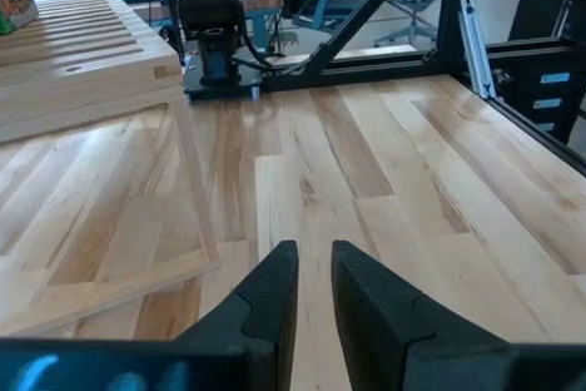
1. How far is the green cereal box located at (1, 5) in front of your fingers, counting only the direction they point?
24.2 cm
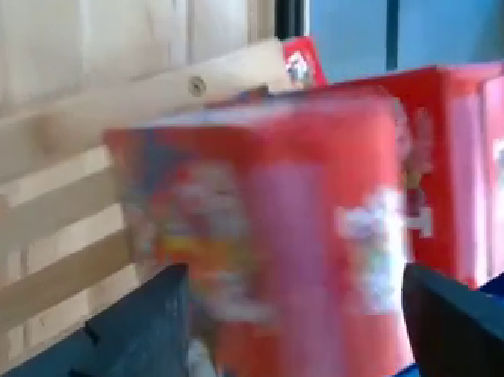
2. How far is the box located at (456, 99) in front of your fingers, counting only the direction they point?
4.2 cm
